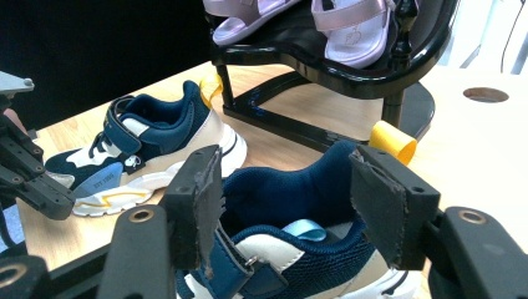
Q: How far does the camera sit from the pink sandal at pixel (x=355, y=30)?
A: about 24.0 cm
